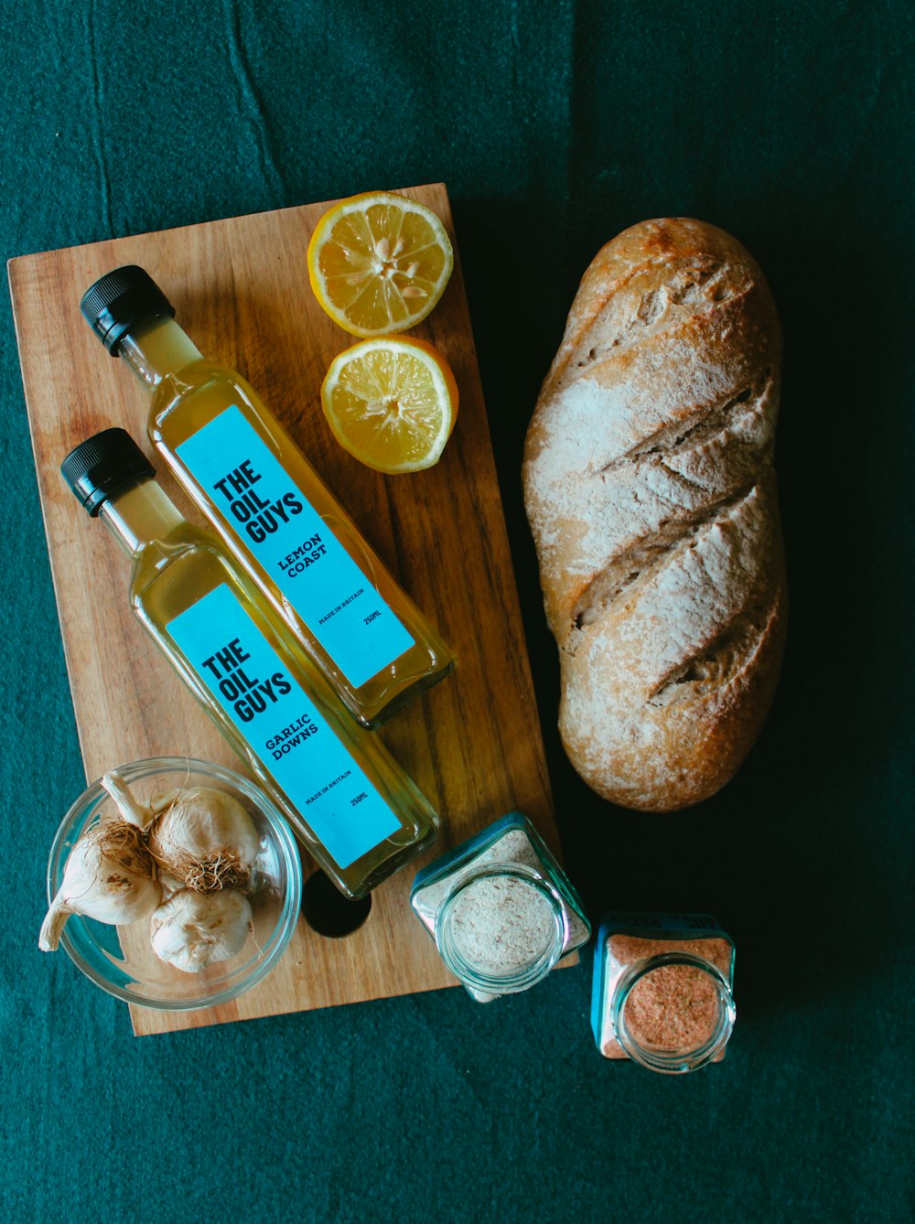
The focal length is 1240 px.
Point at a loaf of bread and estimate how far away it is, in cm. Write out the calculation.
Location: (662, 511)
Opposite edges: (657, 810), (666, 223)
Span in pixels = sqrt((666 - 657)^2 + (810 - 223)^2) = 587 px
Physical span: about 26.8 cm
Distance = focal length * physical span / span in pixels = 1240 * 26.8 / 587 = 56.6 cm
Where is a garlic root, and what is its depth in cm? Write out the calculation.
Location: (104, 882)
Opposite edges: (38, 945), (144, 841)
Span in pixels = sqrt((144 - 38)^2 + (945 - 841)^2) = 148 px
Physical span: about 6.3 cm
Distance = focal length * physical span / span in pixels = 1240 * 6.3 / 148 = 52.8 cm
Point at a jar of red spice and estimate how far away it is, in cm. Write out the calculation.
Location: (662, 991)
Opposite edges: (651, 913), (675, 1074)
Span in pixels = sqrt((675 - 651)^2 + (1074 - 913)^2) = 163 px
Physical span: about 7.4 cm
Distance = focal length * physical span / span in pixels = 1240 * 7.4 / 163 = 56.3 cm
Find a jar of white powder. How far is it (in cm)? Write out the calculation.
Location: (501, 908)
Opposite edges: (481, 832), (521, 989)
Span in pixels = sqrt((521 - 481)^2 + (989 - 832)^2) = 162 px
Physical span: about 7.0 cm
Distance = focal length * physical span / span in pixels = 1240 * 7.0 / 162 = 53.6 cm
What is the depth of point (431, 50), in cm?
64.0
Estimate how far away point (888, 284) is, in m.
0.644
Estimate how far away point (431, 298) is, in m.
0.579
